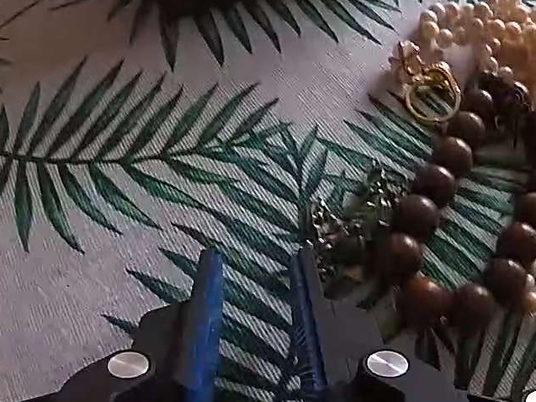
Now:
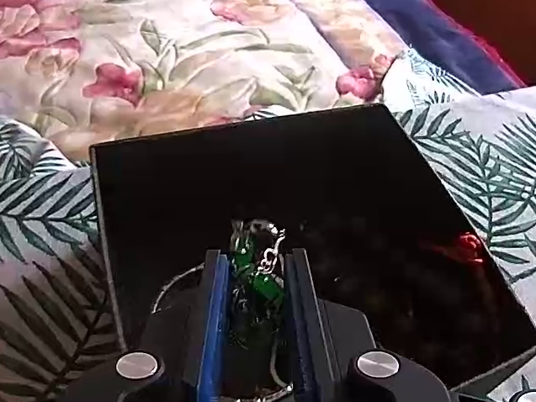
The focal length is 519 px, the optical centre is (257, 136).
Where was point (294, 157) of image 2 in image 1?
out of view
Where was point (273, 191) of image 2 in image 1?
out of view
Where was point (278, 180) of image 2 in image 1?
out of view
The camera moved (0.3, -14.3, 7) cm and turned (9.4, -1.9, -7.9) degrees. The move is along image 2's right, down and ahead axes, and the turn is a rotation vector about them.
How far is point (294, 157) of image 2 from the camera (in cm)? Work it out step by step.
In image 1: out of view, so can't triangulate
Depth ≈ 22.1 cm
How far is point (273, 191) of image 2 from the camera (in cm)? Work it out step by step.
In image 1: out of view, so can't triangulate
Depth ≈ 22.5 cm
